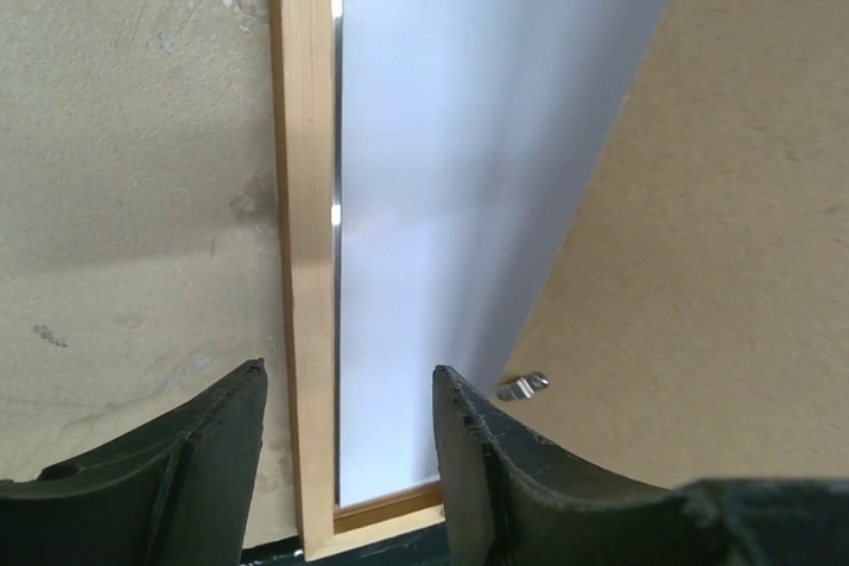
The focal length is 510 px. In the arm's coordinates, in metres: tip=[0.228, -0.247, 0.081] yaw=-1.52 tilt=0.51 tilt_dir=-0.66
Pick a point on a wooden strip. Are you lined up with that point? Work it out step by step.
Wooden strip: at (301, 40)
Going straight down, the gripper lands at: (305, 293)
Offset right in the picture ≈ 0.000 m
Offset up in the picture ≈ 0.087 m
Picture right, in the arm's axes = (cos(yaw), sin(yaw)) = (cos(-1.52), sin(-1.52)) = (0.051, -0.999)
Picture up, in the arm's axes = (-sin(yaw), cos(yaw)) = (0.999, 0.051)
Move = offset right * picture right + offset up * picture up = 0.000 * (0.051, -0.999) + 0.087 * (0.999, 0.051) = (0.087, 0.004) m
Goal = tip + move = (0.228, -0.247) + (0.087, 0.004) = (0.315, -0.243) m
Distance to move = sqrt(0.087^2 + 0.004^2) = 0.087 m
Lined up (within 0.02 m)? 0.087 >= 0.02, so no
